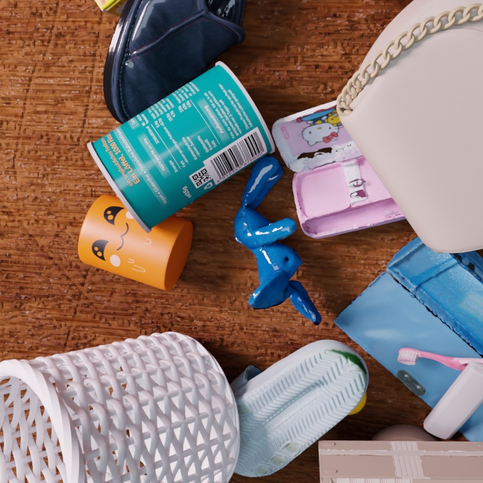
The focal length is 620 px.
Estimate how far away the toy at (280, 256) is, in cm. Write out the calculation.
Edges: (269, 155), (313, 323)
Actual size ~ 17.4 cm
Size in pixels = sqrt((313 - 269)**2 + (323 - 155)**2) = 174 px
Distance from the camera = focal length * actual size / size in pixels = 620 * 17.4 / 174 = 62.0 cm
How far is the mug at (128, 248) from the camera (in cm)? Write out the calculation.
Edges: (82, 224), (187, 258)
Actual size ~ 11.7 cm
Size in pixels = sqrt((187 - 82)**2 + (258 - 224)**2) = 110 px
Distance from the camera = focal length * actual size / size in pixels = 620 * 11.7 / 110 = 65.9 cm
